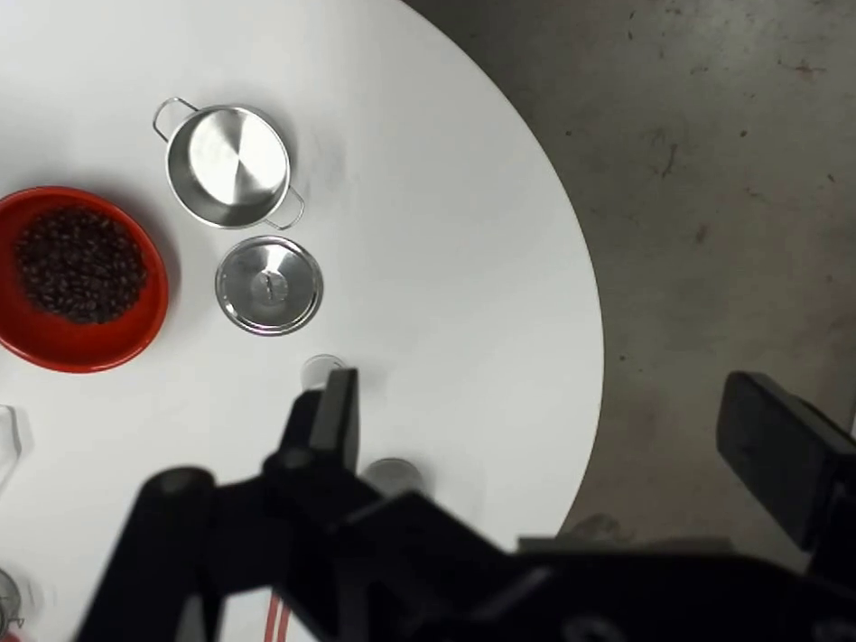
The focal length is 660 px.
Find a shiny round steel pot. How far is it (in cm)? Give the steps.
Position in the image: (228, 162)
Endpoints: (169, 183), (285, 144)
Apparent span = √((285 - 169)² + (183 - 144)²) = 122 px
Real span ≈ 10.5 cm
Distance from the camera = focal length · real span / apparent span = 660 · 10.5 / 122 = 56.8 cm
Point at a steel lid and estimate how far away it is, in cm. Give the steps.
Position in the image: (269, 279)
Endpoints: (216, 285), (321, 285)
Apparent span = 321 - 216 = 105 px
Real span ≈ 9.8 cm
Distance from the camera = focal length · real span / apparent span = 660 · 9.8 / 105 = 61.6 cm
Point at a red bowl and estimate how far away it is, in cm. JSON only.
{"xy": [69, 347], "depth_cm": 59.0}
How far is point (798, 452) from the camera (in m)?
0.131
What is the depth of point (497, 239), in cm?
62.3
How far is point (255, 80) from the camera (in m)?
0.556
